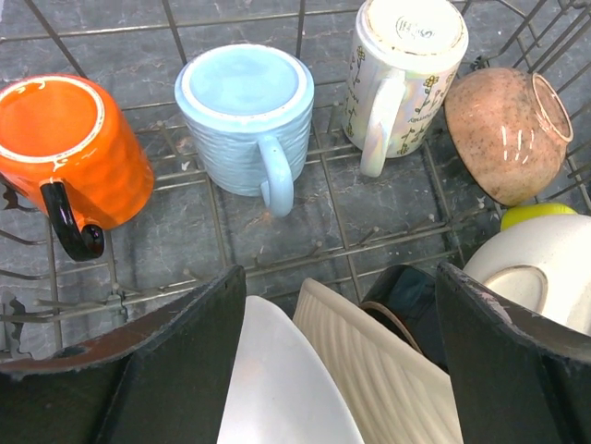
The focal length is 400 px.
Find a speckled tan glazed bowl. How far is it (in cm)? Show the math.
Location: (508, 117)
Opposite edges: (477, 70), (543, 187)
Apparent size = sqrt((543 - 477)^2 + (187 - 70)^2) = 134 px
Physical size: about 11.5 cm
Depth = focal length * physical size / apparent size = 400 * 11.5 / 134 = 34.3 cm
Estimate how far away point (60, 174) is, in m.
0.250
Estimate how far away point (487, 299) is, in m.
0.107
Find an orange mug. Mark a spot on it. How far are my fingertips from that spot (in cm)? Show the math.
Where the fingertips would meet: pixel (339, 273), depth: about 14.9 cm
Orange mug: pixel (56, 141), depth: about 25.4 cm
Ahead = object depth - fingertip depth = 25.4 - 14.9 = 10.5 cm
Right of the fingertips: about -18.3 cm
Down from the fingertips: about -7.1 cm
Total distance = sqrt(ahead^2 + right^2 + down^2) = sqrt(10.5^2 + (-18.3)^2 + (-7.1)^2) = 22.3 cm
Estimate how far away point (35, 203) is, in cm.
27.4
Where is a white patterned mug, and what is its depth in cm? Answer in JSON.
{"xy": [410, 41], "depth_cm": 28.9}
